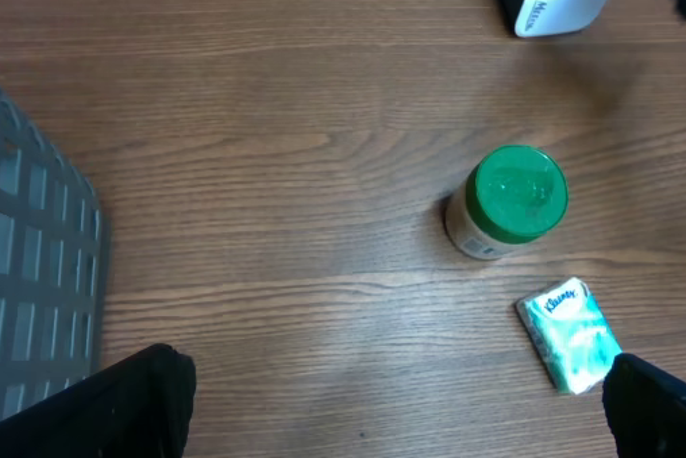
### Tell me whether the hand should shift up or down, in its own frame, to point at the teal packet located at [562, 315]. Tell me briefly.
Go down.

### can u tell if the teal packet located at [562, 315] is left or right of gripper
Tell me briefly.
Right, that's it.

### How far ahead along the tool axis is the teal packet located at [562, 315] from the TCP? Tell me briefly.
Estimated 7.5in.

